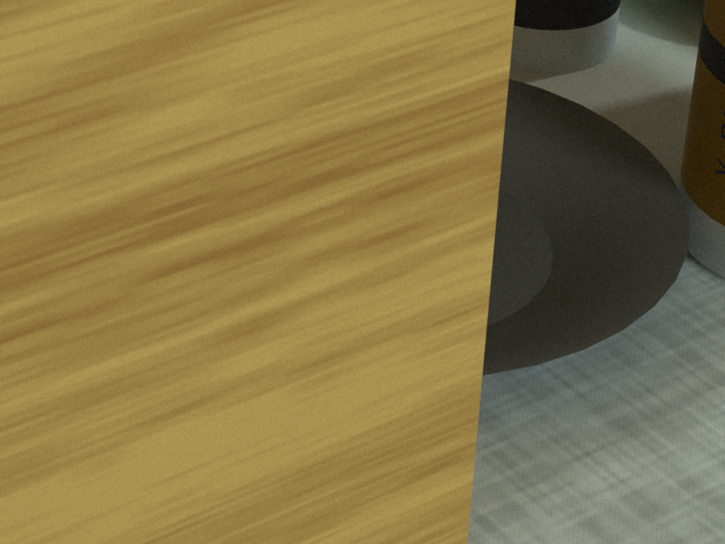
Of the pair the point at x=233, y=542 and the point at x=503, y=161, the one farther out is the point at x=503, y=161.
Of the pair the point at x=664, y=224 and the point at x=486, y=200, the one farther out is the point at x=664, y=224.
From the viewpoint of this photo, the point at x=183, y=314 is 34.0 cm away.
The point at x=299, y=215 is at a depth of 34.6 cm.
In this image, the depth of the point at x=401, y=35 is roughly 34.0 cm.
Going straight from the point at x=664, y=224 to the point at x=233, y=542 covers 24.5 cm.
